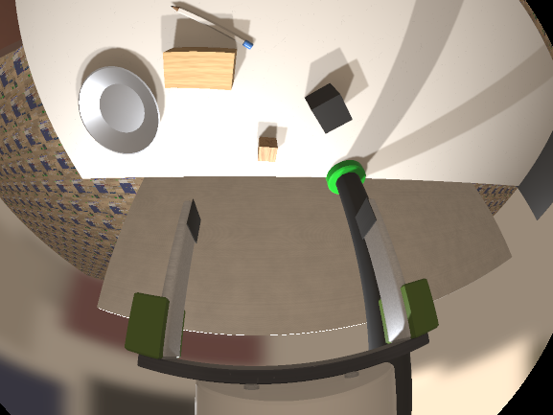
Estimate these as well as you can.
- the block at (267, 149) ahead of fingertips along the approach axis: 8.5 inches
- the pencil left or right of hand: left
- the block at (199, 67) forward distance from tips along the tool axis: 8.0 inches
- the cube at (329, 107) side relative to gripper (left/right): right
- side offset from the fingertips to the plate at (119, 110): left by 10.5 inches
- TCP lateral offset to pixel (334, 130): right by 5.2 inches
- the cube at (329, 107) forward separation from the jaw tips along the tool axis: 7.7 inches
